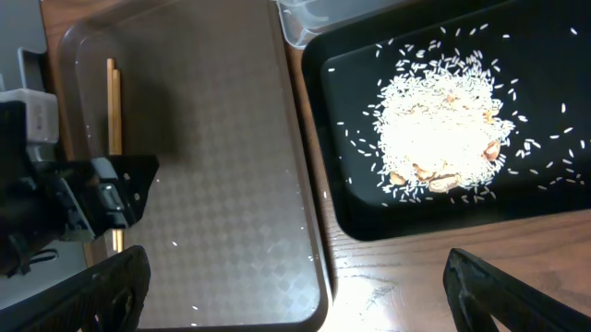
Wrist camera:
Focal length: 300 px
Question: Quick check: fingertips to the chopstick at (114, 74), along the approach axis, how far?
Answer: 30.6 centimetres

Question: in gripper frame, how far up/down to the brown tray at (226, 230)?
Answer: 13.6 centimetres down

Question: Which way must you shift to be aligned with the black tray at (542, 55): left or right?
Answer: right

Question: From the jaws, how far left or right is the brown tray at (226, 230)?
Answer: 7.6 centimetres left

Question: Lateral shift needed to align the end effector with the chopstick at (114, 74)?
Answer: 22.2 centimetres left

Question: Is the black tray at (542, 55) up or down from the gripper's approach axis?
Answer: up

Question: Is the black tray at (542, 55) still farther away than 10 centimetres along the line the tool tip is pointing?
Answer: yes

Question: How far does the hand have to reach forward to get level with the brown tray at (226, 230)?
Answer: 20.4 centimetres

